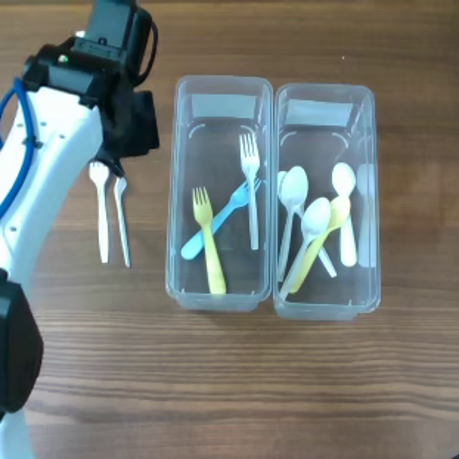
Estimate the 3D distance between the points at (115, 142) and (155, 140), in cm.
5.6
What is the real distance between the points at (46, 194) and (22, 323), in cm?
10.3
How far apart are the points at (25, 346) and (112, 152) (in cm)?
31.3
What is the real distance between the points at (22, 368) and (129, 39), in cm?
33.0
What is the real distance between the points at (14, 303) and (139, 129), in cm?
35.0
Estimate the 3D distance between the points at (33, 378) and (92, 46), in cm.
30.7
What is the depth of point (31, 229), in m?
0.501
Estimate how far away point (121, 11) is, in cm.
62.2
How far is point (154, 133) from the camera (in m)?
0.747
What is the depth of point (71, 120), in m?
0.535
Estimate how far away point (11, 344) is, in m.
0.464
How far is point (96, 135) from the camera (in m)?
0.571
